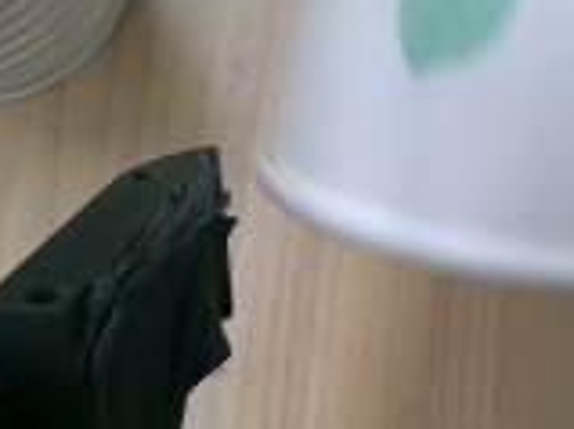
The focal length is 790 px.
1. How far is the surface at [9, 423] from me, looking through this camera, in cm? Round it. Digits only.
7
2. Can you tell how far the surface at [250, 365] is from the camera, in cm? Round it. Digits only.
19
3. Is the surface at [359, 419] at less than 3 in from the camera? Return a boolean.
False
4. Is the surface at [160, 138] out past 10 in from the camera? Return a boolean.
False
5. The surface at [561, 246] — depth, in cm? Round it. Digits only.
8
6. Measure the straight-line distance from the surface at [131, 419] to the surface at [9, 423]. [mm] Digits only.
10
